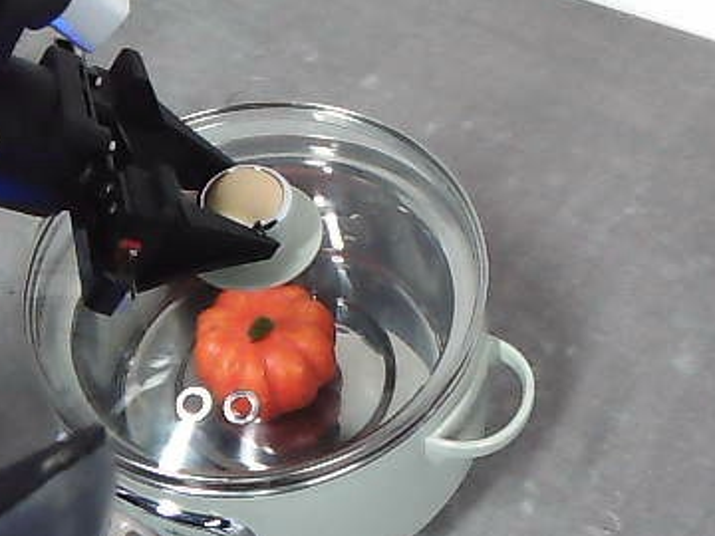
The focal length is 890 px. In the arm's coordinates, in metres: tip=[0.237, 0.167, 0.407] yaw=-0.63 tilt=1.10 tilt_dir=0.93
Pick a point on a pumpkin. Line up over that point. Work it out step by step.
Pumpkin: pixel (265, 348)
Where the gripper would land: below the picture
Offset right in the picture ≈ -0.080 m
Offset up in the picture ≈ 0.222 m
Picture right, in the arm's axes = (cos(yaw), sin(yaw)) = (cos(-0.63), sin(-0.63)) = (0.808, -0.589)
Picture up, in the arm's axes = (-sin(yaw), cos(yaw)) = (0.589, 0.808)
Move = offset right * picture right + offset up * picture up = -0.080 * (0.808, -0.589) + 0.222 * (0.589, 0.808) = (0.066, 0.226) m
Target = tip + move = (0.237, 0.167) + (0.066, 0.226) = (0.303, 0.393) m
Distance to move = sqrt(0.066^2 + 0.226^2) = 0.235 m
Lined up to begin with (within 0.02 m)? 0.235 >= 0.02, so no
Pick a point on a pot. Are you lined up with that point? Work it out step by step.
Pot: pixel (354, 497)
Where the gripper would land: below the picture
Offset right in the picture ≈ -0.027 m
Offset up in the picture ≈ 0.135 m
Picture right, in the arm's axes = (cos(yaw), sin(yaw)) = (cos(-0.63), sin(-0.63)) = (0.808, -0.589)
Picture up, in the arm's axes = (-sin(yaw), cos(yaw)) = (0.589, 0.808)
Move = offset right * picture right + offset up * picture up = -0.027 * (0.808, -0.589) + 0.135 * (0.589, 0.808) = (0.058, 0.125) m
Target = tip + move = (0.237, 0.167) + (0.058, 0.125) = (0.295, 0.292) m
Distance to move = sqrt(0.058^2 + 0.125^2) = 0.138 m
Lined up (within 0.02 m)? 0.138 >= 0.02, so no
